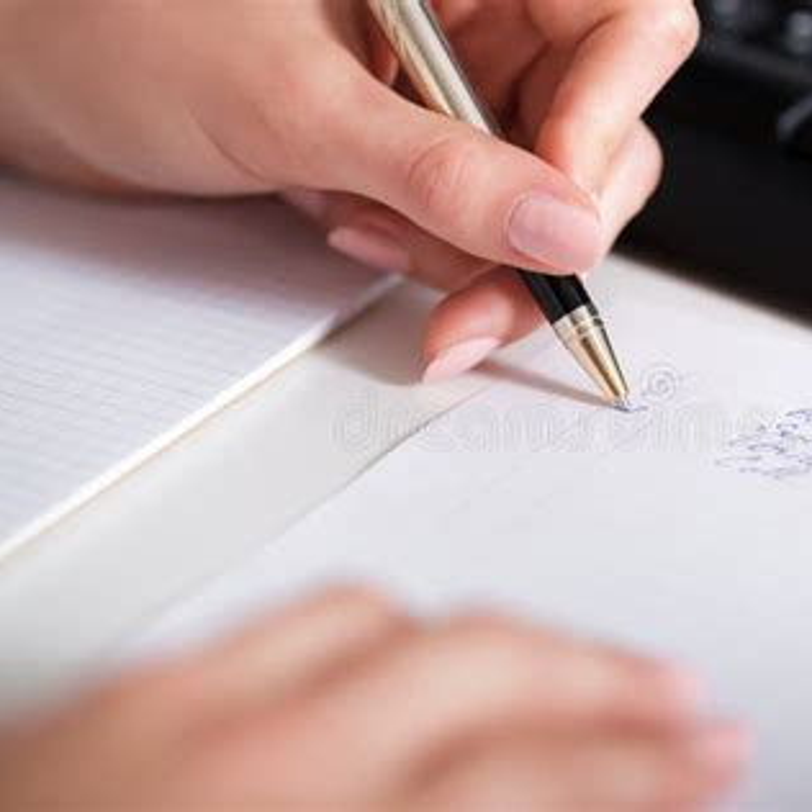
distance from camera to the pen barrel at [556, 294]?
[A] 139.9 cm
[B] 37.2 cm
[C] 19.2 cm
[D] 72.2 cm
B
